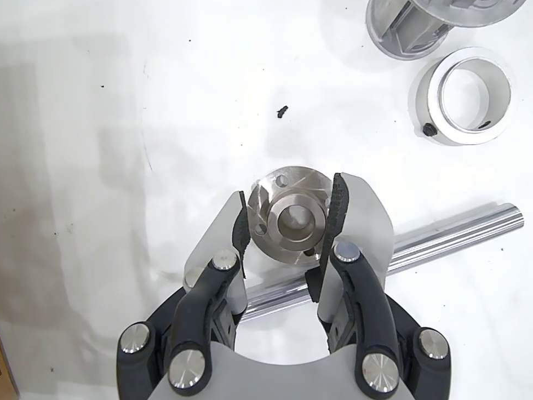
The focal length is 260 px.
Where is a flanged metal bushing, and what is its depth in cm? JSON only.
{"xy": [279, 207], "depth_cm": 14.1}
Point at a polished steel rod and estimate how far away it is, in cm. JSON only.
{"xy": [425, 246], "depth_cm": 14.8}
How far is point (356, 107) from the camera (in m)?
0.147
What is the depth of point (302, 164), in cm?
15.0
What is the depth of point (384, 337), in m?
0.062
